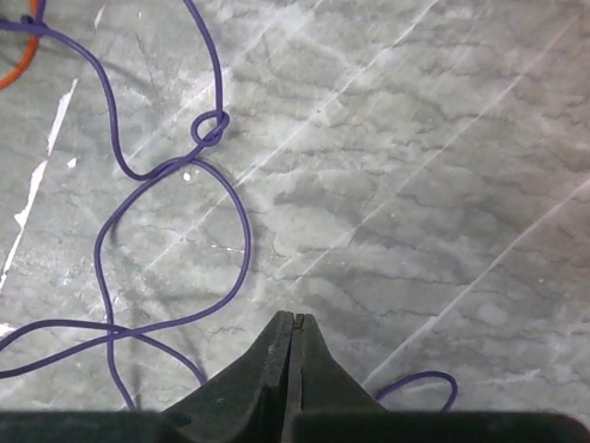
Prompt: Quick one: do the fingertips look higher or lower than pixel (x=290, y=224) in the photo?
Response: lower

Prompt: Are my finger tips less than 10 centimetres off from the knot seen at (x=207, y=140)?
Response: yep

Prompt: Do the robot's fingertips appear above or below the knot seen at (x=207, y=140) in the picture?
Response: below

